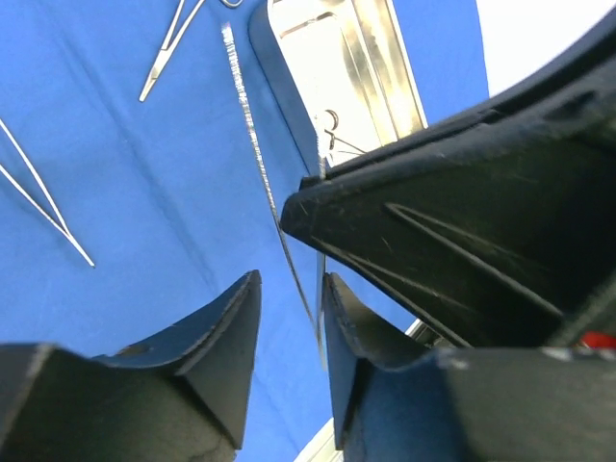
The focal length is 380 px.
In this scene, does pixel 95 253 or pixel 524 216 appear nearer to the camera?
pixel 524 216

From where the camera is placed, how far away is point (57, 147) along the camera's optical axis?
251mm

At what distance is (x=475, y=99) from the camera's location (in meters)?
0.585

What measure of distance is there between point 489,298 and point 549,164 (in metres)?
0.038

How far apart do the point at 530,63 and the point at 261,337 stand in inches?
23.42

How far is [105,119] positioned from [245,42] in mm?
140

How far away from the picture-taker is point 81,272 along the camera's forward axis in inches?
10.46

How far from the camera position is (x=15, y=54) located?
23.3 cm

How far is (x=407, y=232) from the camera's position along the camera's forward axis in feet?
0.344

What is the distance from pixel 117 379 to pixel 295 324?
0.360 meters

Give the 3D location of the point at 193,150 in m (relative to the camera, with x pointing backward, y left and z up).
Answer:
(-0.309, 0.092, 0.069)

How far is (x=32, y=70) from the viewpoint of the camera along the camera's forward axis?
0.784 ft

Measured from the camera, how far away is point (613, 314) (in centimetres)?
8.1

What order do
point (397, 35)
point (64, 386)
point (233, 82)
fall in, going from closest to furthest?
point (64, 386) < point (233, 82) < point (397, 35)

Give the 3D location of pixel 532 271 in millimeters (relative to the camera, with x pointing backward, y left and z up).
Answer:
(-92, -56, -9)

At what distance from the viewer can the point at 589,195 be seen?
0.082 meters

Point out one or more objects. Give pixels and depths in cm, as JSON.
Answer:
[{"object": "tray", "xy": [385, 78], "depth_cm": 43.0}]

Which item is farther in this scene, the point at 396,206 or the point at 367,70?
the point at 367,70
